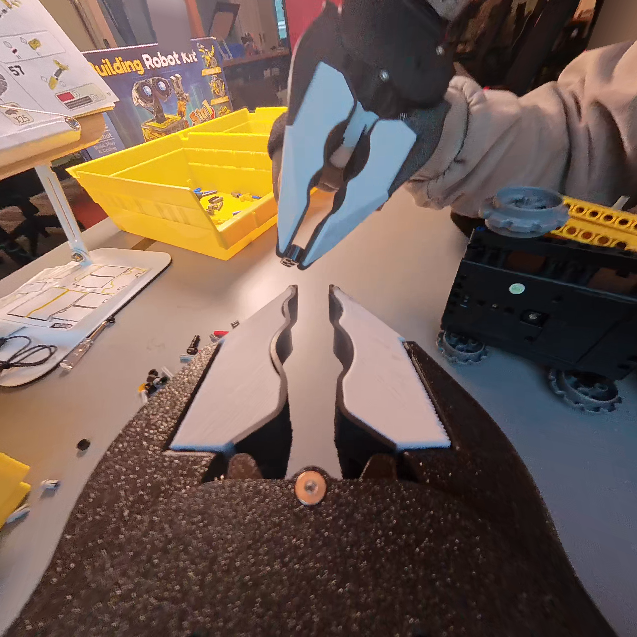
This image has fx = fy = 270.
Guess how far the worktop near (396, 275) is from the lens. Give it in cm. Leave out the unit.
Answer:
31
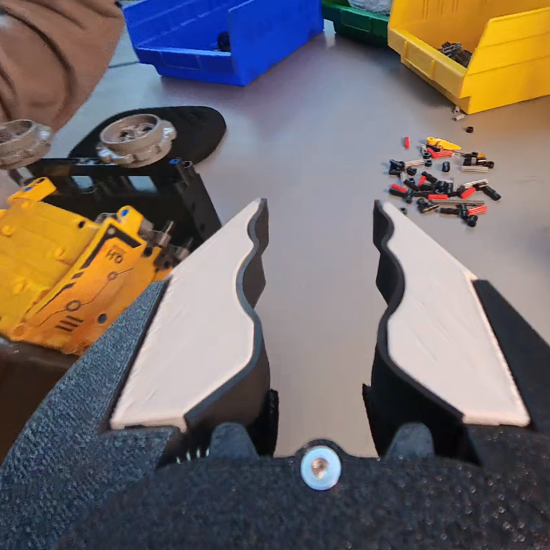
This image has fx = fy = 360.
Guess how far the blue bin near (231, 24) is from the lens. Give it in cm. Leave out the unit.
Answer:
45
